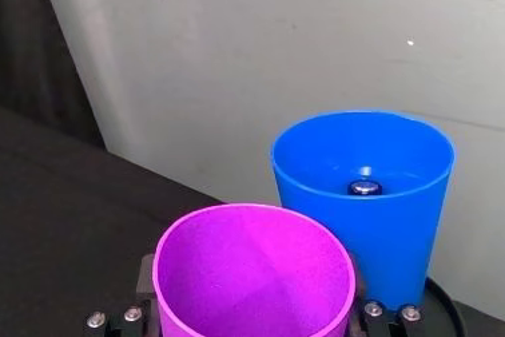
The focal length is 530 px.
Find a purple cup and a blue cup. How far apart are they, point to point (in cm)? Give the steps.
Purple cup: pixel (254, 280), depth ≈ 16.5 cm
Blue cup: pixel (400, 222), depth ≈ 18.0 cm
Gap across the image ≈ 5.3 cm
Depth gap = 18.0 - 16.5 = 1.5 cm
Straight-line distance = √(gap across the image² + depth gap²) = √(5.3² + 1.5²) = 5.5 cm
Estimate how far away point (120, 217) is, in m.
0.462
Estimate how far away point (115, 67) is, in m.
1.004
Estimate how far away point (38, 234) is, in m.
0.457
